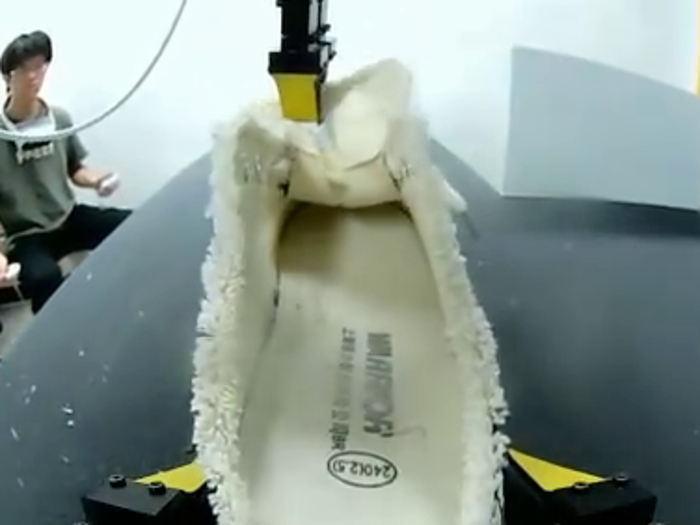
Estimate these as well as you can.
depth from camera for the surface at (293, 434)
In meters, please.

Maybe 0.098m.

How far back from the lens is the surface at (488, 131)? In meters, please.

0.354m or so.

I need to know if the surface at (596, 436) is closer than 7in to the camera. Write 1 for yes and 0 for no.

1

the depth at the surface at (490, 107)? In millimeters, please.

The camera is 341mm from the surface at (490, 107).

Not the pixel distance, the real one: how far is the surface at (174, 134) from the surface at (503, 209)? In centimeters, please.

It comes to 155.8cm.

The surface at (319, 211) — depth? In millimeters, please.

Somewhere near 202mm.

